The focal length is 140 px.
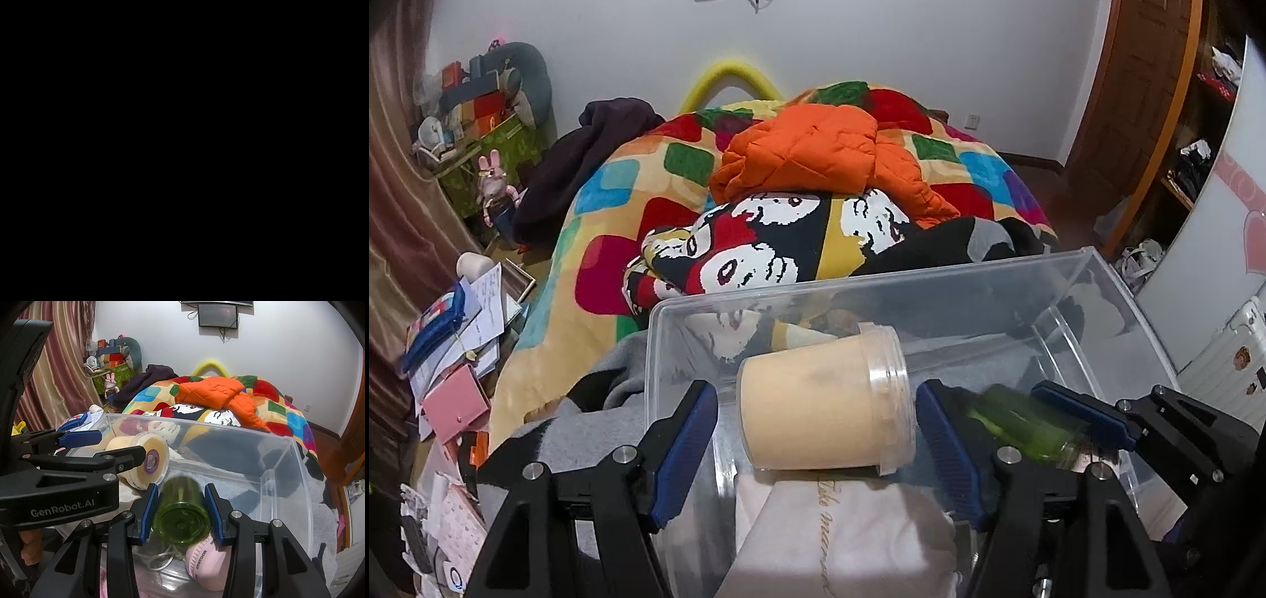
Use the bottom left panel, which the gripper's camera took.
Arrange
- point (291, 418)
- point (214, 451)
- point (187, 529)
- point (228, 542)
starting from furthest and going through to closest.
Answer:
point (291, 418) → point (214, 451) → point (187, 529) → point (228, 542)

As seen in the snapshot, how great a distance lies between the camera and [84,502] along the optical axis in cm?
5.5

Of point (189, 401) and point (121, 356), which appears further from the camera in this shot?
point (121, 356)

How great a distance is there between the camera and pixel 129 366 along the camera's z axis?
1.380 metres

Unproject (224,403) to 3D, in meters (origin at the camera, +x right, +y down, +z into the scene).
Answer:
(0.109, -0.120, 0.317)

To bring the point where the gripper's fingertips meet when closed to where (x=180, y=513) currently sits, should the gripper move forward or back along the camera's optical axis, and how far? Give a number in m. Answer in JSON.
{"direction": "back", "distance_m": 0.048}

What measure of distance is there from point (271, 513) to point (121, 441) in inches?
7.79

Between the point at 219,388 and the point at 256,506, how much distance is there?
0.288 meters

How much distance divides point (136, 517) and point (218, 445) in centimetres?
12.1

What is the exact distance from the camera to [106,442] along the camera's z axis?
0.627 feet

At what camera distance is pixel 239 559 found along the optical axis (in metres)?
0.043

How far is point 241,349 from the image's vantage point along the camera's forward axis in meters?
1.071

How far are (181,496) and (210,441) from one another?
90 mm

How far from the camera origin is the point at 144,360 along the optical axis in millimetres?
1478

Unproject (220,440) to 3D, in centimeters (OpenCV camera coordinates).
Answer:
(4.6, -1.3, 15.5)

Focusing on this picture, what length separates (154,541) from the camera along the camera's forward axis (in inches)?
5.08

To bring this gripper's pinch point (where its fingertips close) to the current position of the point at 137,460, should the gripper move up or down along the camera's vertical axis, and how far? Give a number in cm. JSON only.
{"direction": "up", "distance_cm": 2.9}

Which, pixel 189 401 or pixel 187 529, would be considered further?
pixel 189 401

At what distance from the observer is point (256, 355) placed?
3.492ft

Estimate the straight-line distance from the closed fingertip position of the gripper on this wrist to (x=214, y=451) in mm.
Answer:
70

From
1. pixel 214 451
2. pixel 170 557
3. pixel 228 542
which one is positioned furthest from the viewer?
pixel 214 451

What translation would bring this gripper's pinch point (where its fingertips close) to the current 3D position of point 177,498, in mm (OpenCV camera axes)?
(-3, -7, -43)

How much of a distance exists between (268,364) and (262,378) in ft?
2.670

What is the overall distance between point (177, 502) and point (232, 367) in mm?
1631

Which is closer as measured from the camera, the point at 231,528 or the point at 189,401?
the point at 231,528

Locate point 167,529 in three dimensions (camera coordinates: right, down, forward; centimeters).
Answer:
(-0.8, 4.8, 8.0)

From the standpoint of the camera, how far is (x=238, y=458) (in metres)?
0.166
